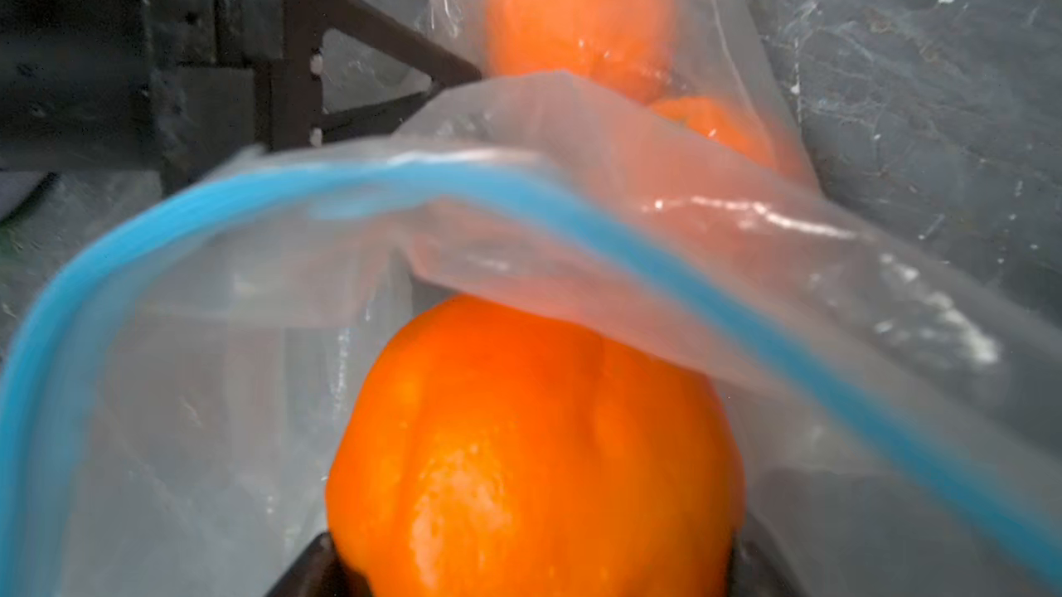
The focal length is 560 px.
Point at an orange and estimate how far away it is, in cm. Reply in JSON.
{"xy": [536, 487], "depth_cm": 7.6}
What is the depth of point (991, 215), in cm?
19.8
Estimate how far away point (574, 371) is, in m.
0.087
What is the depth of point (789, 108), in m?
0.227
